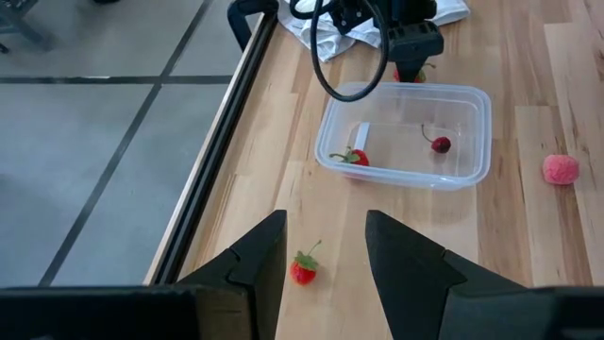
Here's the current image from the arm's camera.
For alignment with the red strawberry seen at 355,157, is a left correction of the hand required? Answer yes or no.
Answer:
No
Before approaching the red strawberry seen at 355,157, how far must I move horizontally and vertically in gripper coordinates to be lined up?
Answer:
Right: 5.0cm; down: 5.2cm
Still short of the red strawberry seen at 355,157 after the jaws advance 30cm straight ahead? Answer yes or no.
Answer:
No
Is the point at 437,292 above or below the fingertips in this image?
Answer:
Below
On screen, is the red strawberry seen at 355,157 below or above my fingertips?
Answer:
Above
